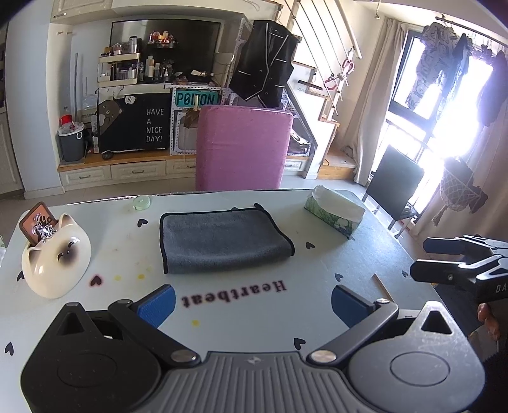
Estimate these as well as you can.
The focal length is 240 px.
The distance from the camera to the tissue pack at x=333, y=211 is 65 centimetres.
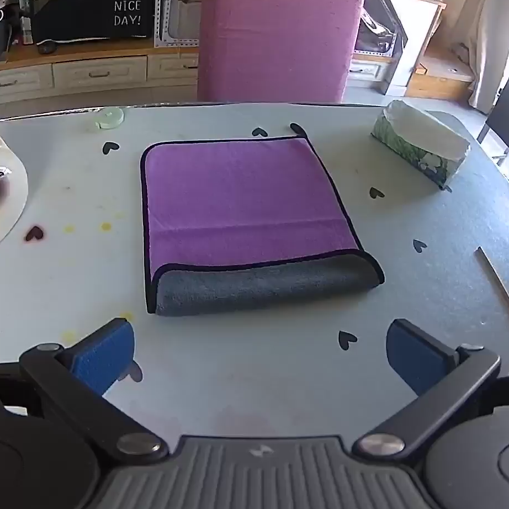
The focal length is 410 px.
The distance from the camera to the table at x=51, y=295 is 44 centimetres.
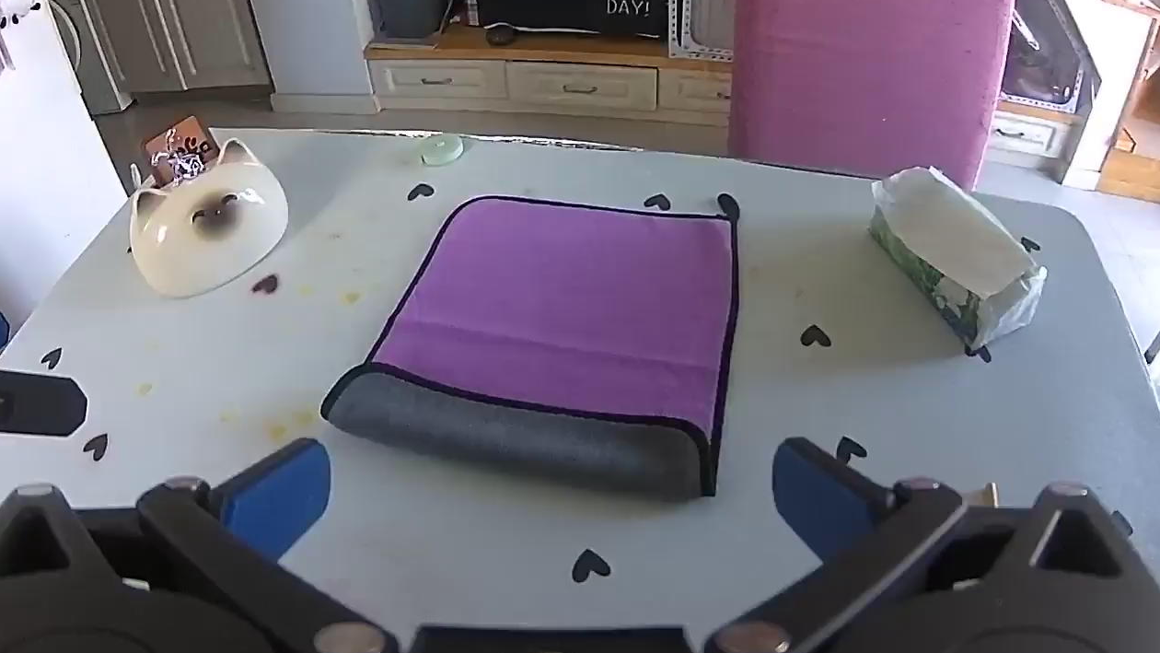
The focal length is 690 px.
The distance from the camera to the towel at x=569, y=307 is 60 centimetres.
